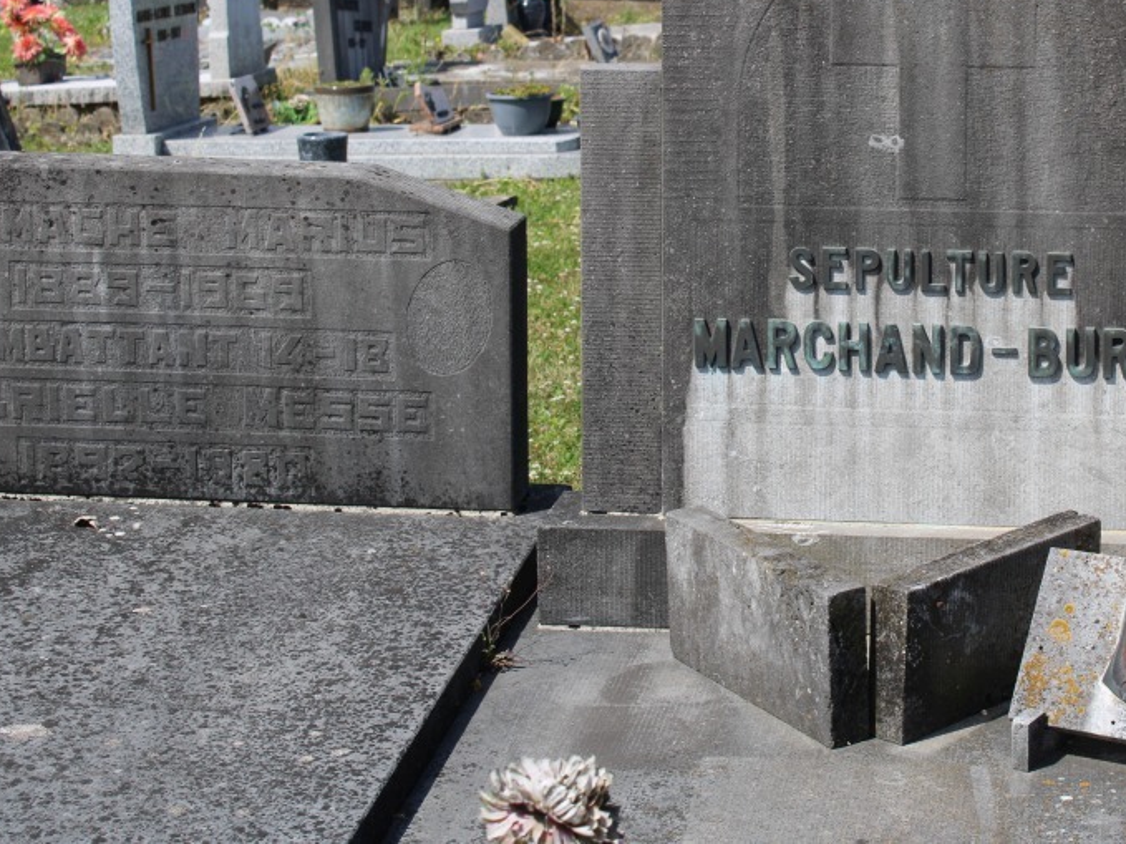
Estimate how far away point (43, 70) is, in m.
15.008
